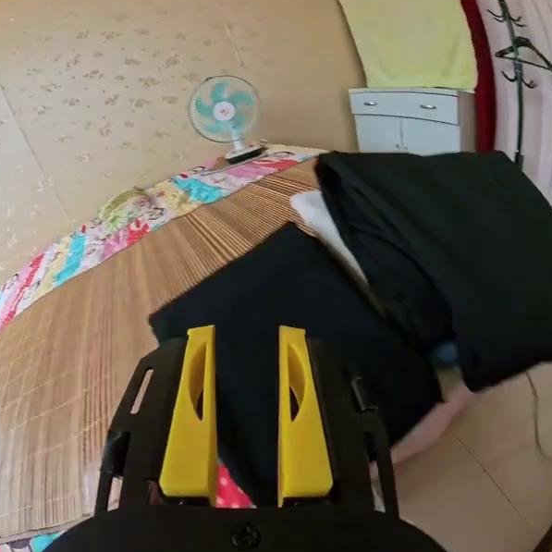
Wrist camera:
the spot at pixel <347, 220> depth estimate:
30.3 cm
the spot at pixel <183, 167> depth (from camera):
146.1 cm
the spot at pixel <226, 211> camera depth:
76.8 cm
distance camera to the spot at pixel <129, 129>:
121.5 cm
